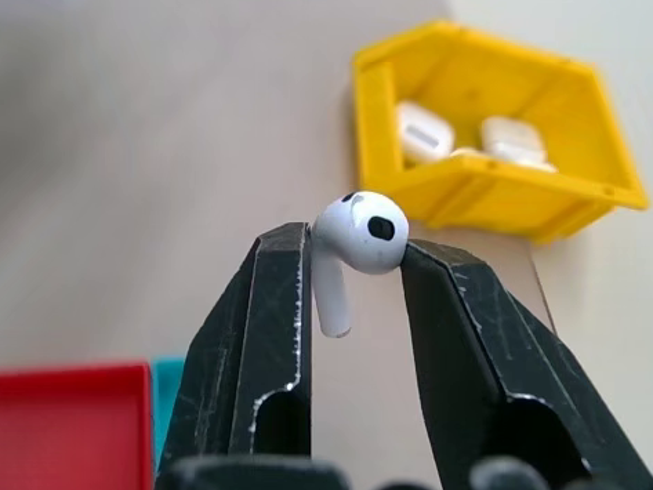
earbud position in the image: 359,239
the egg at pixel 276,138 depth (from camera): Not in view
